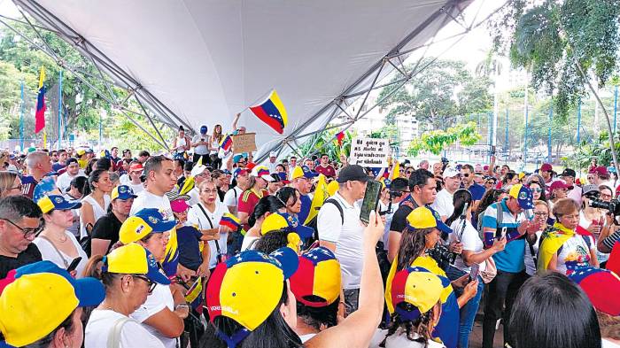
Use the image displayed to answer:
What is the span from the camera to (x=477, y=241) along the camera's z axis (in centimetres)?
492

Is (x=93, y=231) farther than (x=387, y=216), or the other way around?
(x=387, y=216)

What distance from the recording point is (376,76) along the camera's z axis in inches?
521

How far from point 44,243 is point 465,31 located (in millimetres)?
10196

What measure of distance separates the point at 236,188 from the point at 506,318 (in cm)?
398

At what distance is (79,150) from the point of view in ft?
43.7

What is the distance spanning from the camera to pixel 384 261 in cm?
517

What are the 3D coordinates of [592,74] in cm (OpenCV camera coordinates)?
(857, -300, 1518)

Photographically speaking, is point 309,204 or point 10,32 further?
point 10,32

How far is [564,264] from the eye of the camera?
447cm

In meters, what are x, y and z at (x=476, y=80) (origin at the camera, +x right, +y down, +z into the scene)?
(17.31, -9.79, 52.25)

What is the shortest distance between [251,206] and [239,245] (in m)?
0.53

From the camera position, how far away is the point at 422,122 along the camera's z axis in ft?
149

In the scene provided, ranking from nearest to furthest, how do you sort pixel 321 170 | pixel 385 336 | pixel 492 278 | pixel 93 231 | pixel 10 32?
pixel 385 336 → pixel 93 231 → pixel 492 278 → pixel 321 170 → pixel 10 32

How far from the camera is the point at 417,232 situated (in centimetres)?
375

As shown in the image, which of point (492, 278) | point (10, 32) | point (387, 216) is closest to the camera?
point (492, 278)

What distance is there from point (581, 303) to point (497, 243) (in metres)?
2.97

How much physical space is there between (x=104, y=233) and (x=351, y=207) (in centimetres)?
208

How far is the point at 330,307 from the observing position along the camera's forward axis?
2.47 metres

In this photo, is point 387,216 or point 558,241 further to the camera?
point 387,216

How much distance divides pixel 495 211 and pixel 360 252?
172 centimetres

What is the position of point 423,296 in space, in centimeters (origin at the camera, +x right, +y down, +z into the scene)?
(61, 65, 268)

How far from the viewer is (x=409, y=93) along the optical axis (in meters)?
51.1
